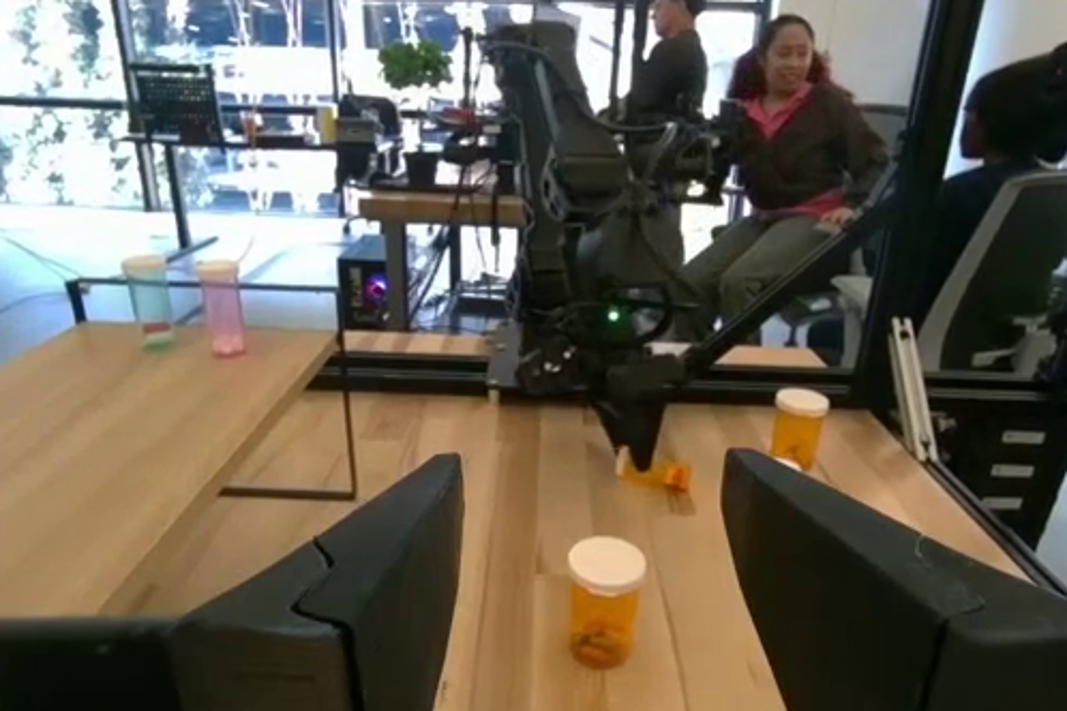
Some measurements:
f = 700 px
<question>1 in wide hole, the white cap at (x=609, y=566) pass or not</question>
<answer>no</answer>
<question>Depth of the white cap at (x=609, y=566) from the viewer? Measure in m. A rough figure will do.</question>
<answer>Somewhere near 0.41 m.</answer>
